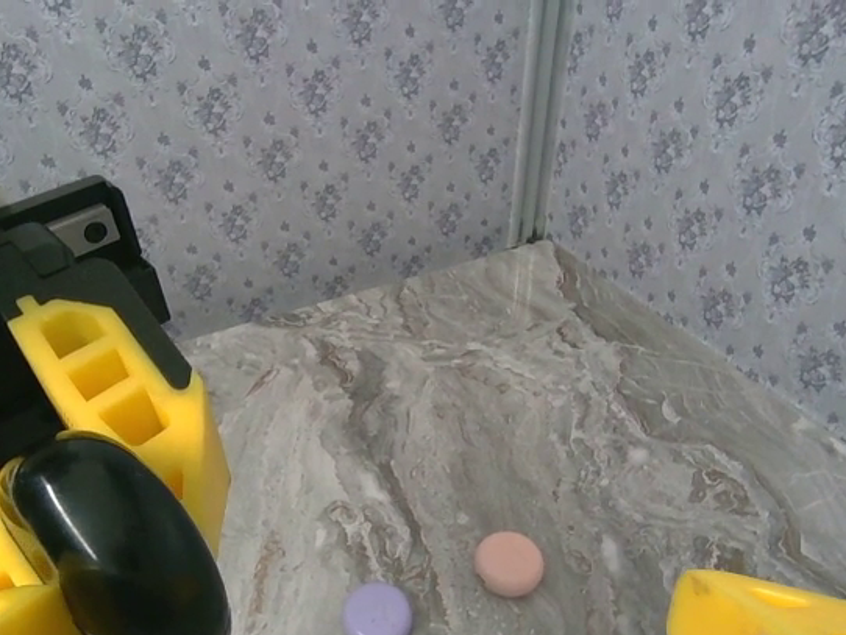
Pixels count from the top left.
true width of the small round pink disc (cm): 4.8
